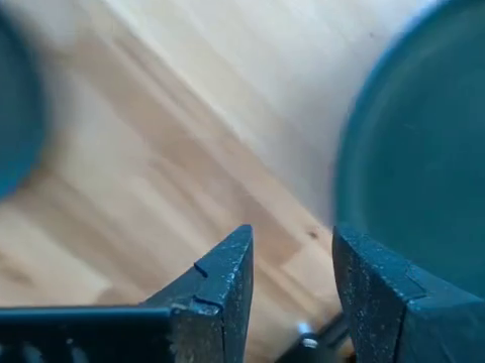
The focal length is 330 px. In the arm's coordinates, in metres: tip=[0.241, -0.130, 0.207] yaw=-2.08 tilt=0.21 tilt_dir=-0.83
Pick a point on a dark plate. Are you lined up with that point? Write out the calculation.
Dark plate: at (470, 151)
Spot straight below the gripper: (261, 165)
Offset right in the picture ≈ 0.113 m
Offset up in the picture ≈ 0.024 m
Picture right, in the arm's axes = (cos(yaw), sin(yaw)) = (cos(-2.08), sin(-2.08)) = (-0.487, -0.873)
Picture up, in the arm's axes = (-sin(yaw), cos(yaw)) = (0.873, -0.487)
Move = offset right · picture right + offset up · picture up = 0.113 · (-0.487, -0.873) + 0.024 · (0.873, -0.487) = (-0.034, -0.110) m
Goal = tip + move = (0.241, -0.130) + (-0.034, -0.110) = (0.207, -0.240) m
Length of the move = √((-0.034)² + (-0.110)²) = 0.115 m
Lined up (within 0.02 m)? 0.115 ≥ 0.02, so no
